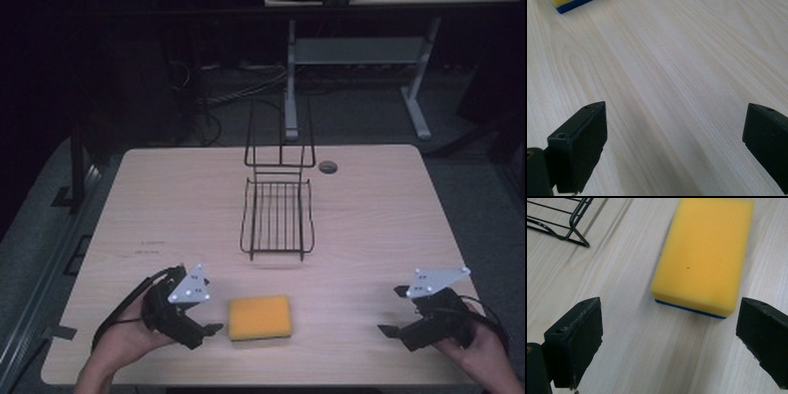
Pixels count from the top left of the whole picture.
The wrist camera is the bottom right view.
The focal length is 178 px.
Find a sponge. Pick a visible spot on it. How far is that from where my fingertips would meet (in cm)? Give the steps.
Where the fingertips would meet: pixel (669, 308), depth ~ 11.4 cm
Sponge: pixel (703, 259), depth ~ 14.9 cm
Forward = object depth - fingertip depth = 14.9 - 11.4 = 3.5 cm
Right of the fingertips ~ 3.2 cm
Down from the fingertips ~ -3.8 cm
Straight-line distance = sqrt(forward**2 + right**2 + down**2) = sqrt(3.5**2 + 3.2**2 + (-3.8)**2) = 6.1 cm
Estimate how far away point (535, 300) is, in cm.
20.1
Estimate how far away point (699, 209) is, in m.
0.167
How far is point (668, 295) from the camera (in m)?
0.146
